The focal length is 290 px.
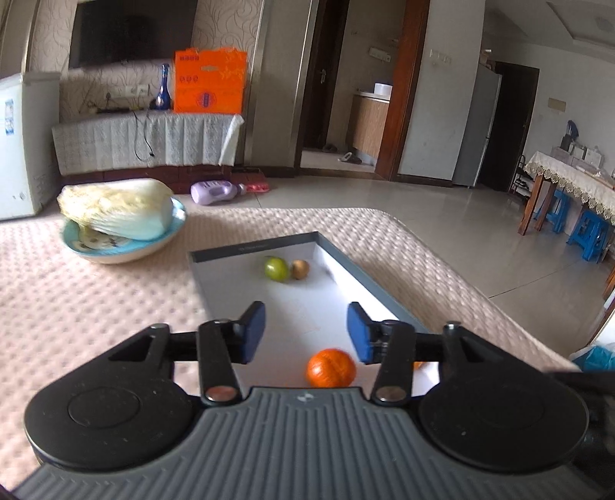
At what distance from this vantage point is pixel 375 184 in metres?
2.532

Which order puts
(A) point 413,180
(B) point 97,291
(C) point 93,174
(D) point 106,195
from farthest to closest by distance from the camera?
(A) point 413,180 > (C) point 93,174 > (D) point 106,195 > (B) point 97,291

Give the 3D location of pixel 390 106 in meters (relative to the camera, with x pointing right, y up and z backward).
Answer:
(0.788, 1.272, -2.424)

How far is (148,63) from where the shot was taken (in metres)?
1.460

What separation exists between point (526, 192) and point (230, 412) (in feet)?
14.095

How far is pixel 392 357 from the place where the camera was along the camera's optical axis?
0.248 feet

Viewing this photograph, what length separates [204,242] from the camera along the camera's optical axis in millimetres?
402

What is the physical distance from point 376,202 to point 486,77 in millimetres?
2103

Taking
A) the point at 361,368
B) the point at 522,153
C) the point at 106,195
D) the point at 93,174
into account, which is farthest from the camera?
the point at 522,153

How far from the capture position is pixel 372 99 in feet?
9.561

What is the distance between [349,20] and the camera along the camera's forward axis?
2.669m

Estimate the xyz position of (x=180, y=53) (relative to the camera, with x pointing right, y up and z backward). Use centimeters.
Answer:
(-68.3, 101.1, -119.6)

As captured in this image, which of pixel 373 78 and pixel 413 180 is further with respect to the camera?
pixel 373 78

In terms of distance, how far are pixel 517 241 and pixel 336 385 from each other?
8.195ft

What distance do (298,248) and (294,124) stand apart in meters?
1.876

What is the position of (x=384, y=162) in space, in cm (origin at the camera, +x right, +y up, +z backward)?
(74.5, 75.3, -263.1)

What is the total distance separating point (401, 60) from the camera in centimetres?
214.4

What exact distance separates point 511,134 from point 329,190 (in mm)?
3037

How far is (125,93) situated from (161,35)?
0.476 meters

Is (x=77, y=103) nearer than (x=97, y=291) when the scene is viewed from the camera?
No

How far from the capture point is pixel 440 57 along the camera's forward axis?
2.051 metres

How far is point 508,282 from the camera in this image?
4.605ft
